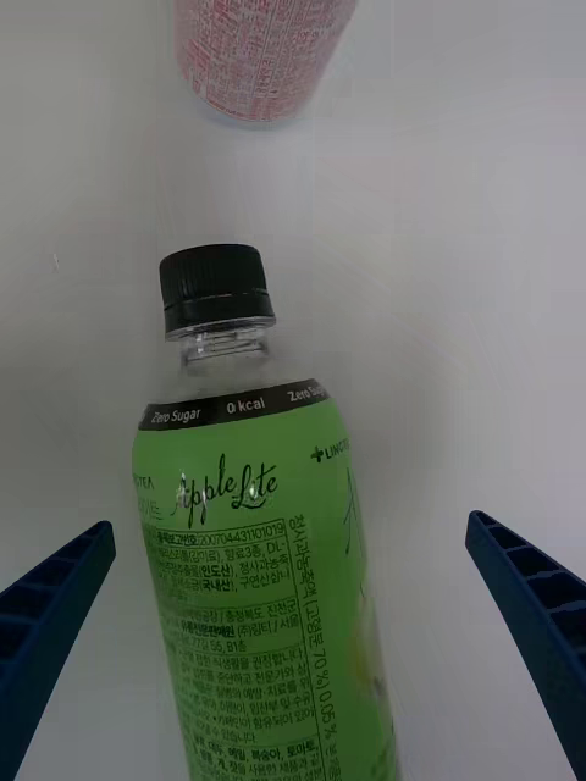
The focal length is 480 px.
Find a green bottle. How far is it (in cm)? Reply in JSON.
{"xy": [264, 537], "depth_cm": 11.4}
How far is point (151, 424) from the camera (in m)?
0.124
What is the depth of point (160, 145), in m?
0.169
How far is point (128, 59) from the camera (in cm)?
16.5
